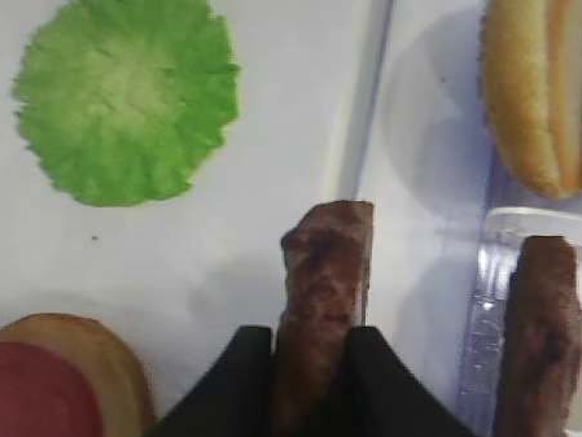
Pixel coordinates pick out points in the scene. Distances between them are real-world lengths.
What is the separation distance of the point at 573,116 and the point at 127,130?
0.200 meters

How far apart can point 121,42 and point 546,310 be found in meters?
0.239

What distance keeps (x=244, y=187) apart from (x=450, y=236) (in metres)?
0.095

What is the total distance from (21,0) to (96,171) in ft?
0.340

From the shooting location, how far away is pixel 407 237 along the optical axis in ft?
0.894

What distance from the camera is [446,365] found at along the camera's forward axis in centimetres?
26.0

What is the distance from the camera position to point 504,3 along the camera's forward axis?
0.189 metres

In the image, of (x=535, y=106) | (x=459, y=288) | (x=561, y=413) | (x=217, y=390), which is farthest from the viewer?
(x=459, y=288)

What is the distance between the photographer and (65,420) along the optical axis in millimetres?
270

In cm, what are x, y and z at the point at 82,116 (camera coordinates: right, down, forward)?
(-10.2, -5.0, 31.6)

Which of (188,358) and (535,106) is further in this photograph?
(188,358)

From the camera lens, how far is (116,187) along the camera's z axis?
305mm

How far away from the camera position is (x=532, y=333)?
0.554ft

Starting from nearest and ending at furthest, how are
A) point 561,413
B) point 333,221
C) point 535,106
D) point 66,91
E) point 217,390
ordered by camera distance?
point 217,390
point 333,221
point 561,413
point 535,106
point 66,91

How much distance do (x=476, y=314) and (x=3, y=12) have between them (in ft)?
0.916

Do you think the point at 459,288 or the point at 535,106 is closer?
the point at 535,106

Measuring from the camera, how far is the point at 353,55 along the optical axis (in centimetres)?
28.8

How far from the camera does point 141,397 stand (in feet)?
0.914

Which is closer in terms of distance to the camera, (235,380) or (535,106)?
(235,380)

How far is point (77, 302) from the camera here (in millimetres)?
302

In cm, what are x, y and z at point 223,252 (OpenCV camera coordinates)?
(-3.1, 1.5, 28.9)

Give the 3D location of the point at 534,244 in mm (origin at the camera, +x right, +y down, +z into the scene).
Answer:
(74, 8, 190)
